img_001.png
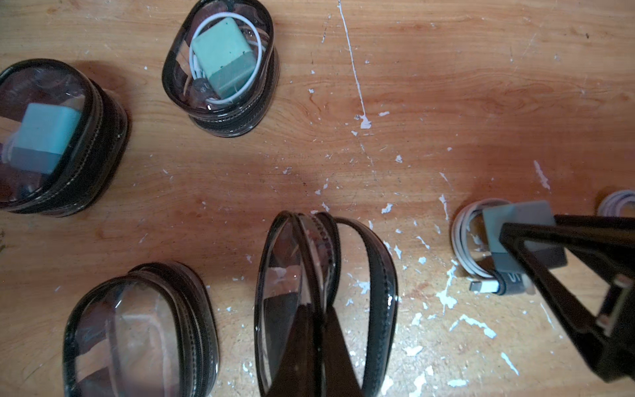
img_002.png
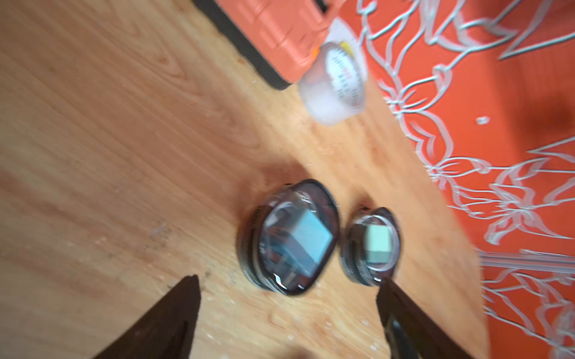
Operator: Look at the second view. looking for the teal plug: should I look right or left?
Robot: right
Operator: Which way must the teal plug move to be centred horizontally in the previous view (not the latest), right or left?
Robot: right
